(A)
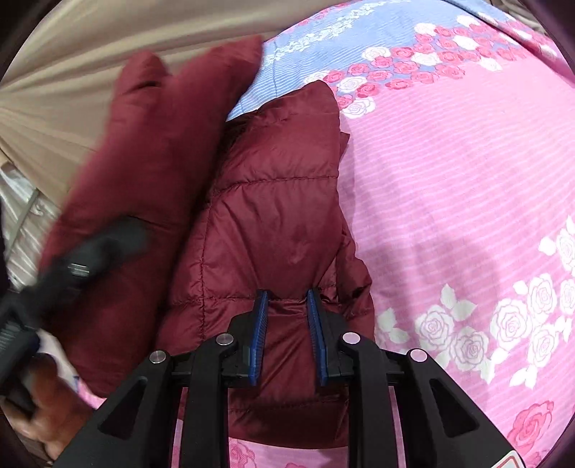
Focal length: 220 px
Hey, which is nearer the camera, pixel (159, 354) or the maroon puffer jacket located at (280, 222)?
Pixel (159, 354)
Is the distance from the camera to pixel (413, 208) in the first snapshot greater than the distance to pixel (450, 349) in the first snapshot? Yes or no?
Yes
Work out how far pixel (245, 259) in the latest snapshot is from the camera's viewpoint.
12.4 cm
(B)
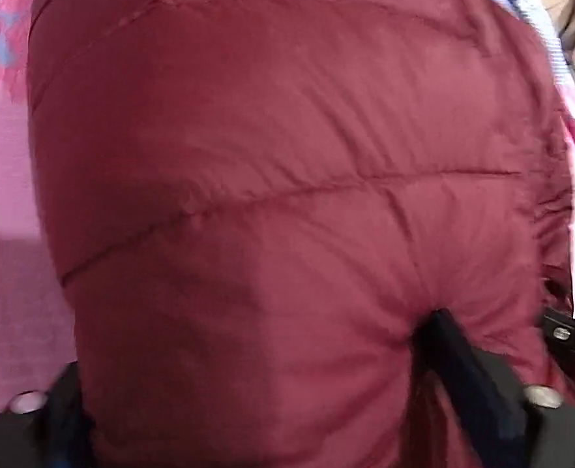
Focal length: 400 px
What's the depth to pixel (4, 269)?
12.5 cm
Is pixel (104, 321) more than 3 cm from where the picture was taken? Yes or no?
Yes
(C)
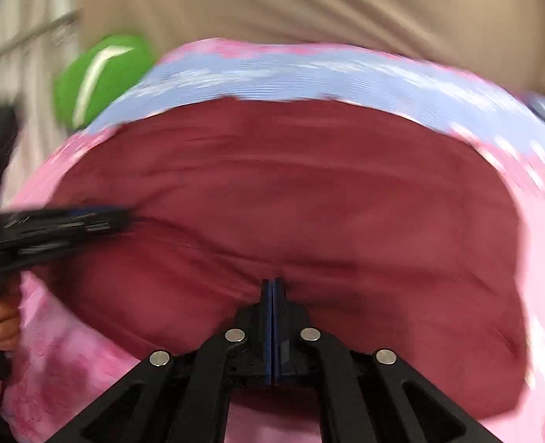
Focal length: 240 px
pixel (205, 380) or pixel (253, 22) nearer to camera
Pixel (205, 380)
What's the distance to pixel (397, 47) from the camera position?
37.5 cm
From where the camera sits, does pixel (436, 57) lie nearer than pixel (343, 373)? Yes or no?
No
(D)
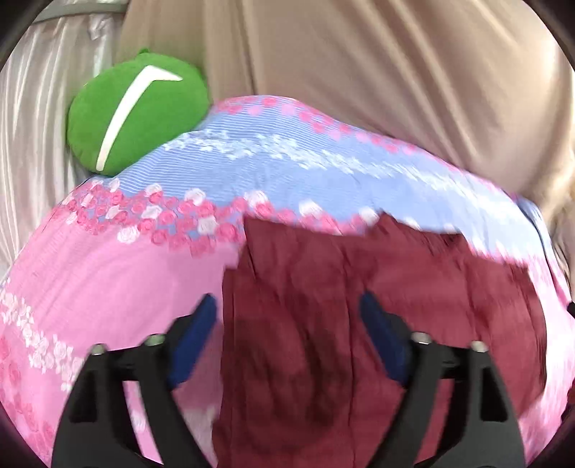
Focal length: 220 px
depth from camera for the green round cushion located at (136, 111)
35.0 cm
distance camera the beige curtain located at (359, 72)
38.6 cm
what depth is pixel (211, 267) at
26.5 cm
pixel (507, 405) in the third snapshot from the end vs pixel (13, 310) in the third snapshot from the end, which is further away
Pixel (13, 310) in the third snapshot from the end
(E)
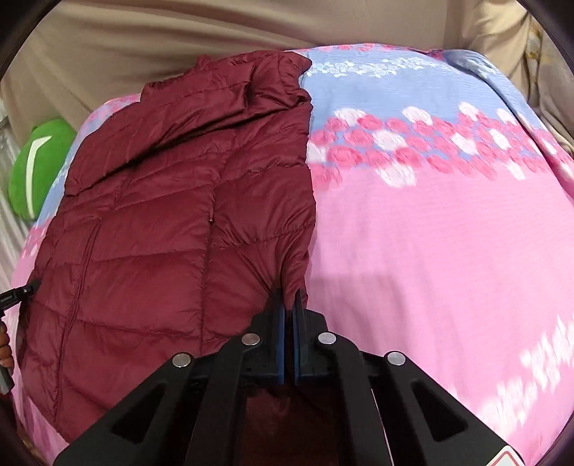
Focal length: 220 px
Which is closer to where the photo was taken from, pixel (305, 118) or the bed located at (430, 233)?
The bed located at (430, 233)
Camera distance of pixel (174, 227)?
16.1 cm
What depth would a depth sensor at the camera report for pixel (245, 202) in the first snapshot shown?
12.7 cm
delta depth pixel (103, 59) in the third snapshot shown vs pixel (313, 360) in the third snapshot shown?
40.8 cm
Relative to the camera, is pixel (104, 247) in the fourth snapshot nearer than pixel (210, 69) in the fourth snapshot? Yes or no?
Yes
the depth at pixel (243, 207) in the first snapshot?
12.6 cm
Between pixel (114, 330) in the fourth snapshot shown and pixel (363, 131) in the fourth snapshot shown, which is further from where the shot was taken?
Pixel (363, 131) in the fourth snapshot shown
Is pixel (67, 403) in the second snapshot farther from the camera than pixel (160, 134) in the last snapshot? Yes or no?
No
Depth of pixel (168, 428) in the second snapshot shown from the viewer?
6.1 cm
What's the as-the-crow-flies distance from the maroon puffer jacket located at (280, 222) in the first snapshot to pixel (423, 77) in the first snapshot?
24.4 cm
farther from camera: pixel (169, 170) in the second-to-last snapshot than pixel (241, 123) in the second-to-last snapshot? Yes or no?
No
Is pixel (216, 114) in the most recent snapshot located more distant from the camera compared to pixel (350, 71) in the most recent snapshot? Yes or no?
No
